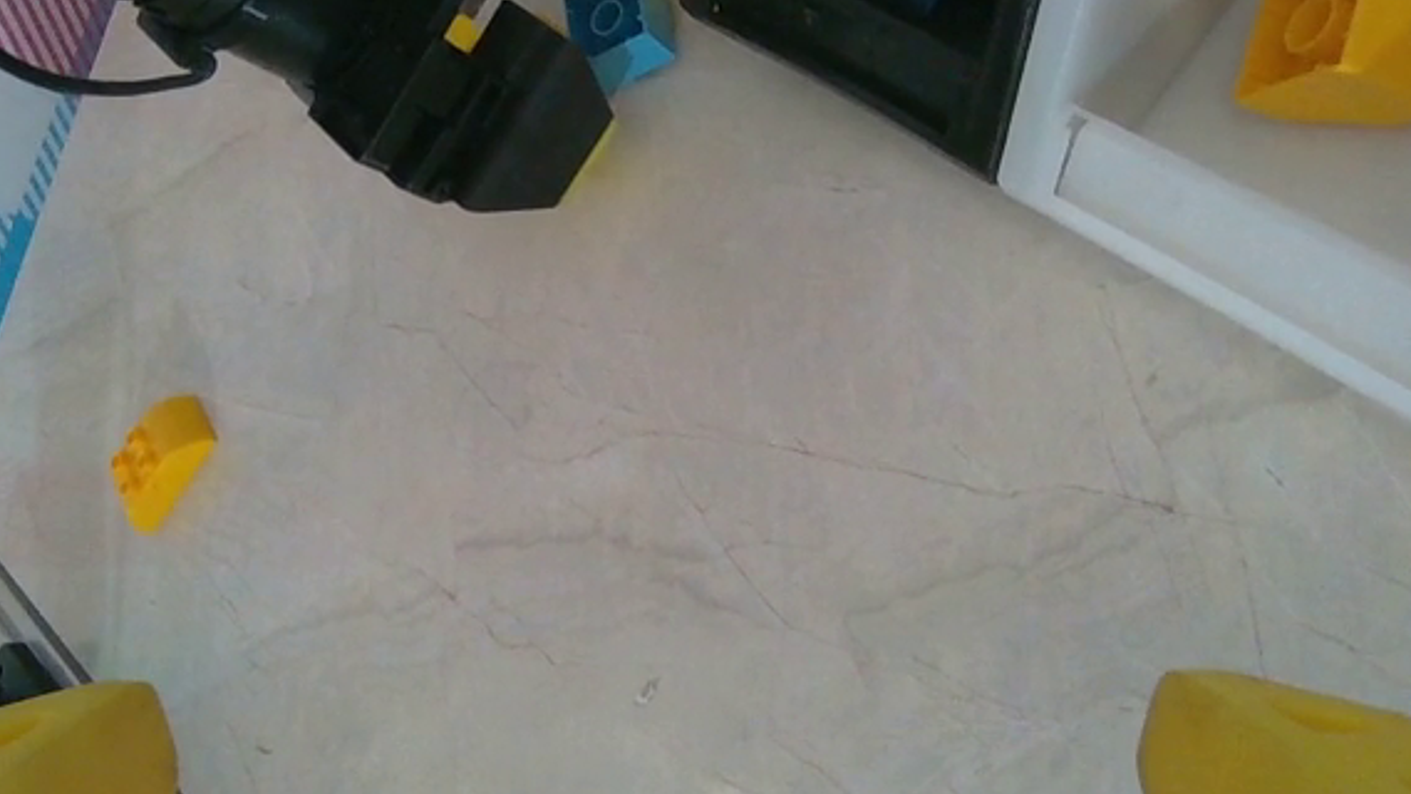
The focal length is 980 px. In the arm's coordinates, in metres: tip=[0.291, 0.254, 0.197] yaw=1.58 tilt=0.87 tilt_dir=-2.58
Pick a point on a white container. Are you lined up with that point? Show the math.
White container: at (1303, 231)
Going straight down, the gripper lands at: (1039, 653)
Error right in the picture ≈ 0.067 m
Error up in the picture ≈ 0.081 m
Picture right, in the arm's axes = (cos(yaw), sin(yaw)) = (cos(1.58), sin(1.58)) = (-0.009, 1.000)
Picture up, in the arm's axes = (-sin(yaw), cos(yaw)) = (-1.000, -0.009)
Move = error right · picture right + error up · picture up = 0.067 · (-0.009, 1.000) + 0.081 · (-1.000, -0.009) = (-0.082, 0.066) m
New position = tip + move = (0.291, 0.254) + (-0.082, 0.066) = (0.209, 0.320) m
Distance to move = √((-0.082)² + 0.066²) = 0.105 m
Lined up (within 0.02 m)? 0.105 ≥ 0.02, so no
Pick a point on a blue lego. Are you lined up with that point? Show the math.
Blue lego: at (618, 16)
Going straight down, the gripper lands at: (1039, 653)
Error right in the picture ≈ -0.113 m
Error up in the picture ≈ 0.212 m
Picture right, in the arm's axes = (cos(yaw), sin(yaw)) = (cos(1.58), sin(1.58)) = (-0.009, 1.000)
Picture up, in the arm's axes = (-sin(yaw), cos(yaw)) = (-1.000, -0.009)
Move = error right · picture right + error up · picture up = -0.113 · (-0.009, 1.000) + 0.212 · (-1.000, -0.009) = (-0.211, -0.115) m
New position = tip + move = (0.291, 0.254) + (-0.211, -0.115) = (0.080, 0.139) m
Distance to move = √((-0.211)² + (-0.115)²) = 0.240 m
Lined up (within 0.02 m)? 0.240 ≥ 0.02, so no
